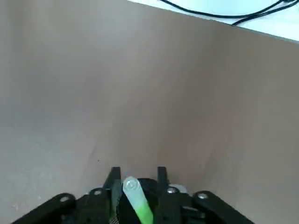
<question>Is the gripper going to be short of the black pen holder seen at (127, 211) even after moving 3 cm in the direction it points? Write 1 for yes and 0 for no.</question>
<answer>1</answer>
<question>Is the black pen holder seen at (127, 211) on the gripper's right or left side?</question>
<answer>Pretty sure it's left.</answer>
